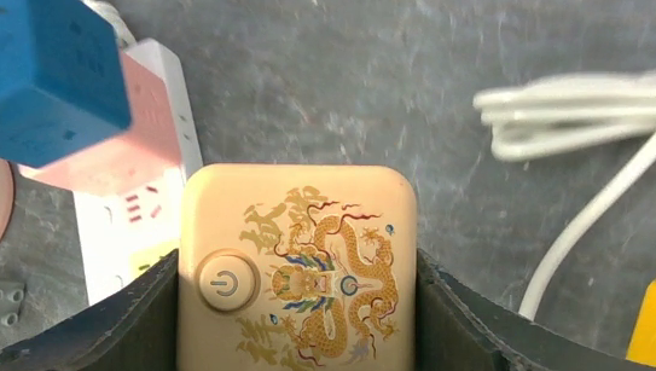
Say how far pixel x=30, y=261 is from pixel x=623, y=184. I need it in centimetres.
about 35.6 centimetres
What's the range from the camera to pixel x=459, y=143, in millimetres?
about 280 millimetres
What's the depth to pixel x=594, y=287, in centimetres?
about 24.8 centimetres
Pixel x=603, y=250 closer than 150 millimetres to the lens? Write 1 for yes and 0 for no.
0
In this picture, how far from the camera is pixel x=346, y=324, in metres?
about 0.117 metres
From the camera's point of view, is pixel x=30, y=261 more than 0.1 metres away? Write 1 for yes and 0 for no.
1
